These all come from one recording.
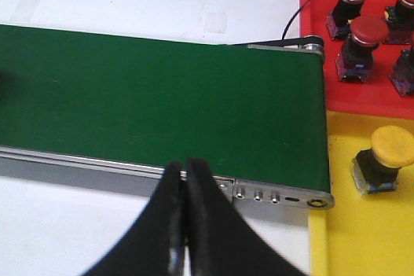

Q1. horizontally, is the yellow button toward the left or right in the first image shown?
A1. right

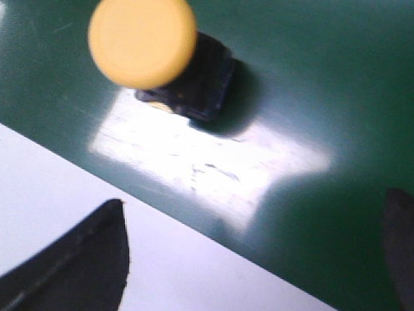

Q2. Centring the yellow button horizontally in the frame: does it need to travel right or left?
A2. right

